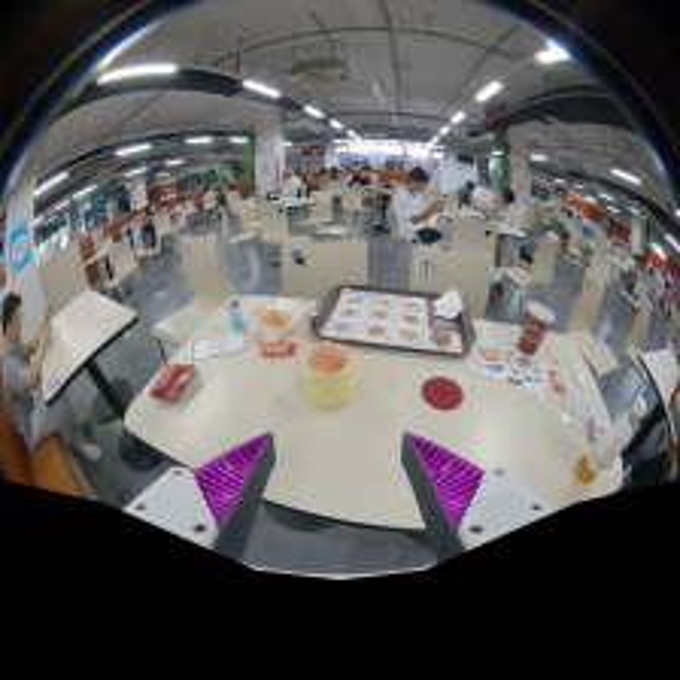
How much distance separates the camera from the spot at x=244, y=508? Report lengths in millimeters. 85
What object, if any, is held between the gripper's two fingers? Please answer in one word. Nothing
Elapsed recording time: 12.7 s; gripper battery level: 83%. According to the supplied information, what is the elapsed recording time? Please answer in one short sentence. The elapsed recording time is 12.7 seconds.
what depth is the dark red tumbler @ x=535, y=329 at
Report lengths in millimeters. 552
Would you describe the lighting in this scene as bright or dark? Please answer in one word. Bright
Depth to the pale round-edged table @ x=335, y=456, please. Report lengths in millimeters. 412
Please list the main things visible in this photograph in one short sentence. The view includes tables, chairs, seated people, a tray with a printed liner, a yellow container, a dark red cup, a round red disc, bottles and two purple-lined gripper fingers.
